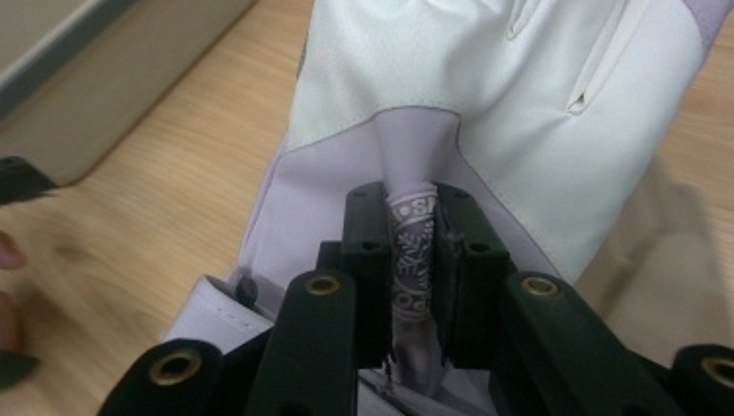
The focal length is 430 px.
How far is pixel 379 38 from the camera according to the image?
0.317 ft

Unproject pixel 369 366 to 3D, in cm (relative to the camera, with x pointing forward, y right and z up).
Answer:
(7.9, 0.0, -2.9)

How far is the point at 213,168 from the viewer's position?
0.992ft

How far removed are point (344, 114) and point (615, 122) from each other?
0.062 metres

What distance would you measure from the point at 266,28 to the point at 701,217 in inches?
13.38

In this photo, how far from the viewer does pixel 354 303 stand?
65 millimetres

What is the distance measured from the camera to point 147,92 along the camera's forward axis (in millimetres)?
326

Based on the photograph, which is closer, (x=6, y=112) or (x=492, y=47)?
(x=492, y=47)

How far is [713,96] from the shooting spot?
0.265 metres

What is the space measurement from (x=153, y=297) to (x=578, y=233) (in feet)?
0.823

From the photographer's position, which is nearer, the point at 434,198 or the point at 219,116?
the point at 434,198

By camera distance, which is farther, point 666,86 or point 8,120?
point 8,120

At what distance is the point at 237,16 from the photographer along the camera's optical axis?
367 mm

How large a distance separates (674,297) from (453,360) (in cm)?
19.9

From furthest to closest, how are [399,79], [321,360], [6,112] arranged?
1. [6,112]
2. [399,79]
3. [321,360]

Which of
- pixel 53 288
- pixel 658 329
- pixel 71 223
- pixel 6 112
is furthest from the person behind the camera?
pixel 71 223

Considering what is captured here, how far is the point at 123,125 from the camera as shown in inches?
12.69

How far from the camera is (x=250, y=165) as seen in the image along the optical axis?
0.298 metres

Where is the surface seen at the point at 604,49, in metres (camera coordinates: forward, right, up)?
(0.095, 0.054, 0.036)

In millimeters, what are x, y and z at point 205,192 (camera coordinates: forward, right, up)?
(294, -112, 11)

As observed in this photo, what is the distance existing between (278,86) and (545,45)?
26.3cm

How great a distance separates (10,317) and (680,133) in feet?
1.390

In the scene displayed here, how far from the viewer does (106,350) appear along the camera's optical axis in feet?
0.835
